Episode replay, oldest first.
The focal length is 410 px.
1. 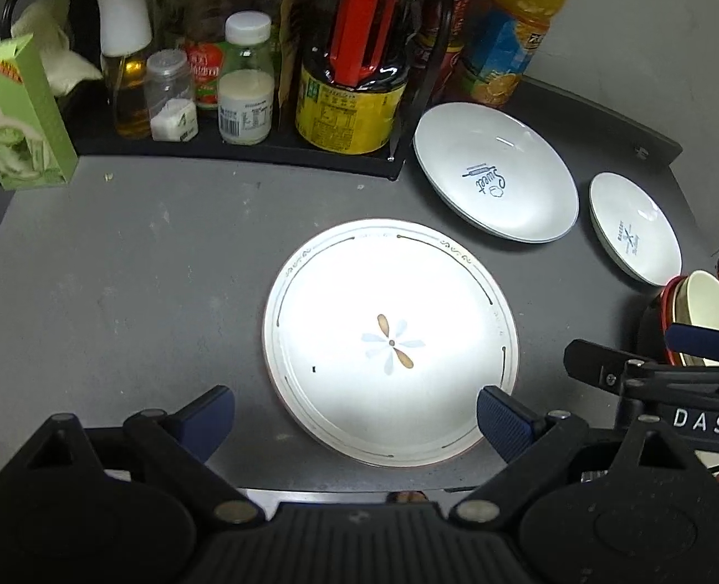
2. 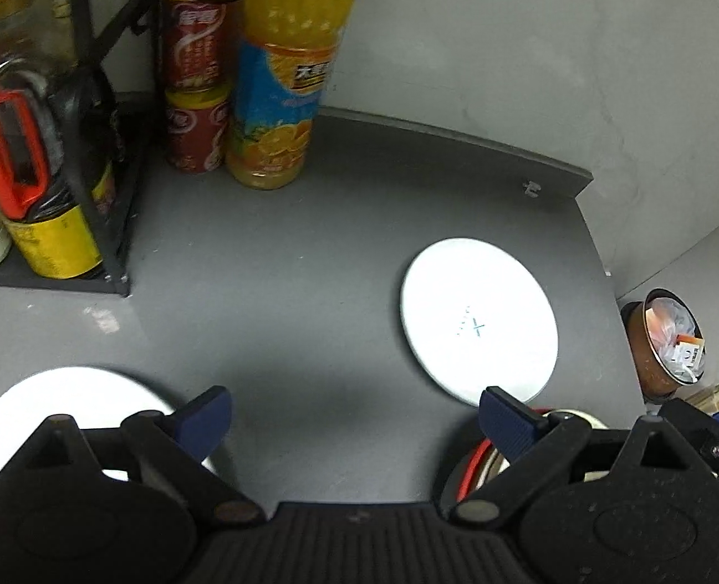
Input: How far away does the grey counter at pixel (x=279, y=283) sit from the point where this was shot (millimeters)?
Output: 355
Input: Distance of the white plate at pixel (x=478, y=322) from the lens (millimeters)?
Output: 393
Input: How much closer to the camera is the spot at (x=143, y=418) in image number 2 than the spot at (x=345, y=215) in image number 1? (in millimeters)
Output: 284
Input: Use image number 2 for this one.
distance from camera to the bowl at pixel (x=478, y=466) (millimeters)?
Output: 244
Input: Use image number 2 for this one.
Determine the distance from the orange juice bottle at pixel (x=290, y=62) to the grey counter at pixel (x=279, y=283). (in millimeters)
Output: 185
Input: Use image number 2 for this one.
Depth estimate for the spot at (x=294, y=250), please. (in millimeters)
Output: 375
